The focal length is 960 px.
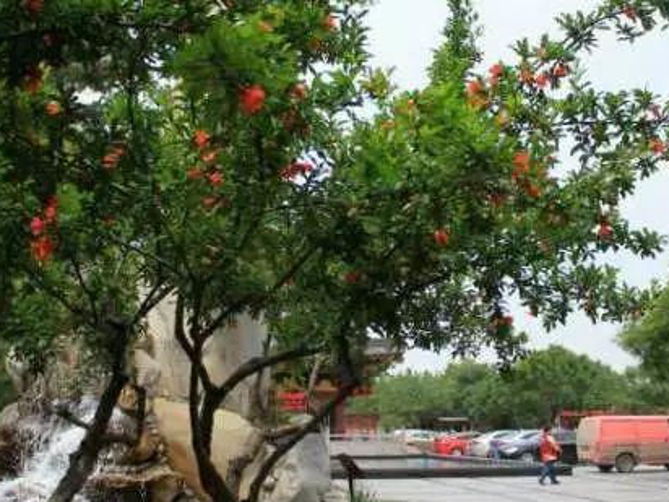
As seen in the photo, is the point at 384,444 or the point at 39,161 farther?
the point at 384,444

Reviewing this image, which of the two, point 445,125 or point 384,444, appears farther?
point 384,444

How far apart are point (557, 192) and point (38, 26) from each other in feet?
12.4

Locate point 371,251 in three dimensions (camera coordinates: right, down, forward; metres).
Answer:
(0.24, 0.00, 6.20)

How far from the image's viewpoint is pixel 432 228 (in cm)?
582

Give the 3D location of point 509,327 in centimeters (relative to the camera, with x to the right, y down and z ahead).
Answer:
(137, 60, 757)

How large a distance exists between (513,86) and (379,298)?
193 centimetres

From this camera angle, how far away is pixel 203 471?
794cm

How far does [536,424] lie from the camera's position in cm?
7776

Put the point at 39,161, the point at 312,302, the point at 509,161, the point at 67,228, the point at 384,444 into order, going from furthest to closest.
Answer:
the point at 384,444 > the point at 312,302 > the point at 67,228 > the point at 509,161 > the point at 39,161

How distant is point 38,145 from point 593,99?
14.4 feet

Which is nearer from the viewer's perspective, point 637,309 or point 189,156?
point 189,156

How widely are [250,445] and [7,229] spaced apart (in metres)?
4.76

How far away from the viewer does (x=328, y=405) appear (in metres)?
7.86

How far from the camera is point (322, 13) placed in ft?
16.3

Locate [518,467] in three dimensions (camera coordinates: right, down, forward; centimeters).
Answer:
(540, 633, 2837)

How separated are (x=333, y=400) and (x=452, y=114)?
10.9 feet

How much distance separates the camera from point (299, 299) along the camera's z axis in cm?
748

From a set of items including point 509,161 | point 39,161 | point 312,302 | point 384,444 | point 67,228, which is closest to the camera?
point 39,161

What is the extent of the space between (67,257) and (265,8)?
2723mm

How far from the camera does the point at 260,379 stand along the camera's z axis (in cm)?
1316

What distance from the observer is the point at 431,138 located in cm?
534

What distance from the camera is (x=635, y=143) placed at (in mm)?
7109
